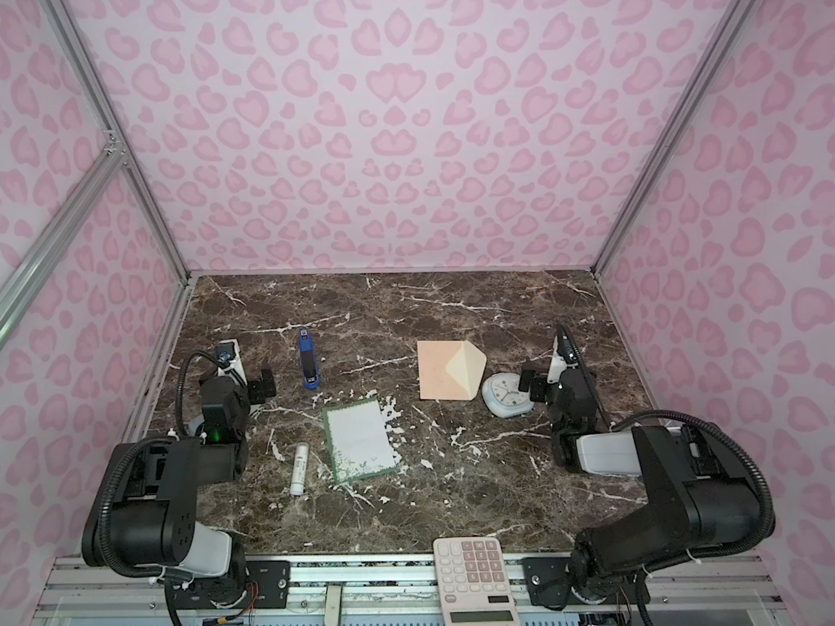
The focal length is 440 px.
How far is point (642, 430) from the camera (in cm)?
50.9
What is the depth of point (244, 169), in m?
1.03
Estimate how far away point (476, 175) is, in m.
1.04
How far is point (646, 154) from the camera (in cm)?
100.1
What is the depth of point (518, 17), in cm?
80.0
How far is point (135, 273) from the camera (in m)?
1.06
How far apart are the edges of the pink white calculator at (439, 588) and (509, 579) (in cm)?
12.1
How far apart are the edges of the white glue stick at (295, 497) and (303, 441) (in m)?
0.10
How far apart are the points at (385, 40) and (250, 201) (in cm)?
48.6
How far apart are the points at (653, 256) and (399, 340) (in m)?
0.65
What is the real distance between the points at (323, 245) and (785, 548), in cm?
110.7
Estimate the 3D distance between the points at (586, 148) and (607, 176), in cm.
10.8
